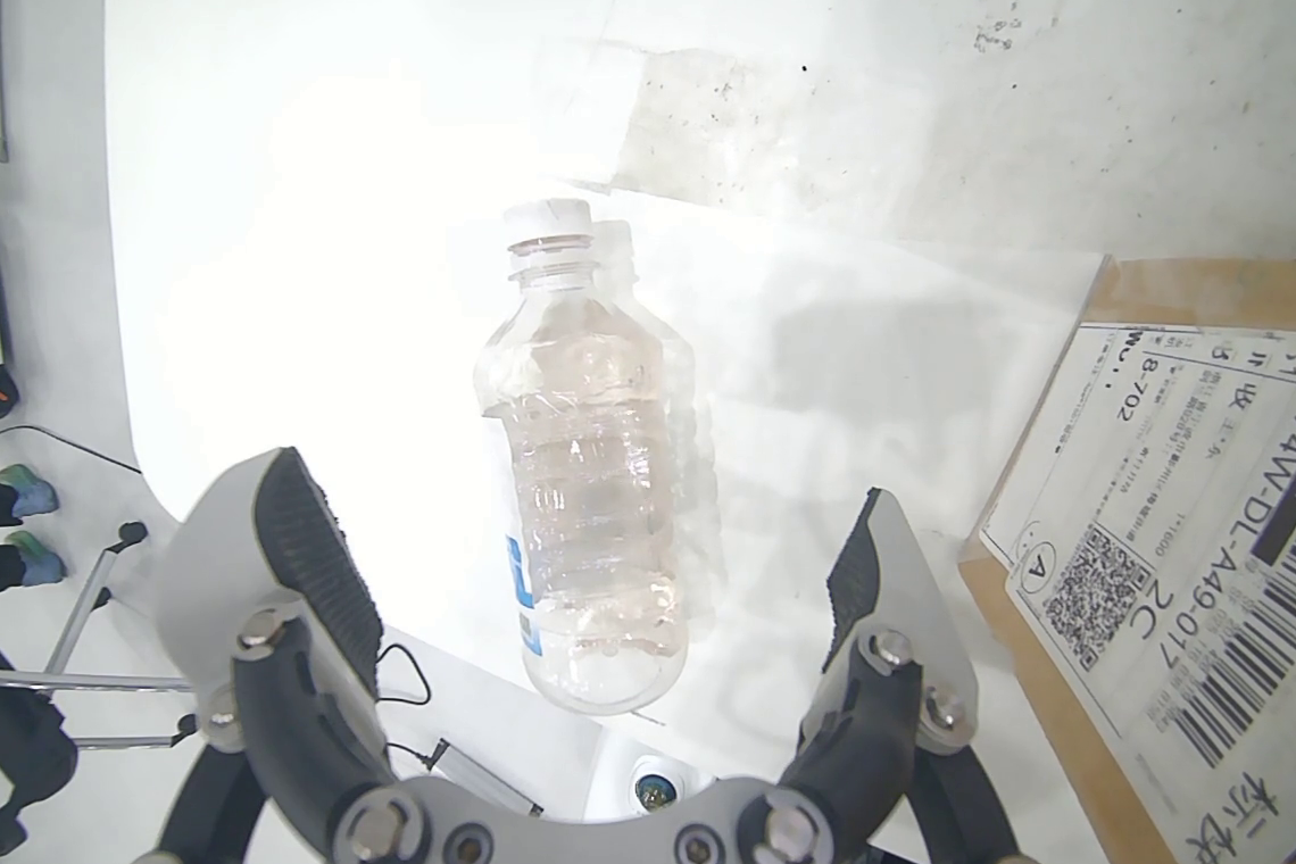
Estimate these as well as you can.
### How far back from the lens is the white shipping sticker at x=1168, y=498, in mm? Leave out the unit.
104

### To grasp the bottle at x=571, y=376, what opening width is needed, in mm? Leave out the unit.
61

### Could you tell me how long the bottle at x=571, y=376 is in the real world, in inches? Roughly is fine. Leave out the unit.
7

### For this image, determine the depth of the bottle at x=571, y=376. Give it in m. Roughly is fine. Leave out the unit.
0.17

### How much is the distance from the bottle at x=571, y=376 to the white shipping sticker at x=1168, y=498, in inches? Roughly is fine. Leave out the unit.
6

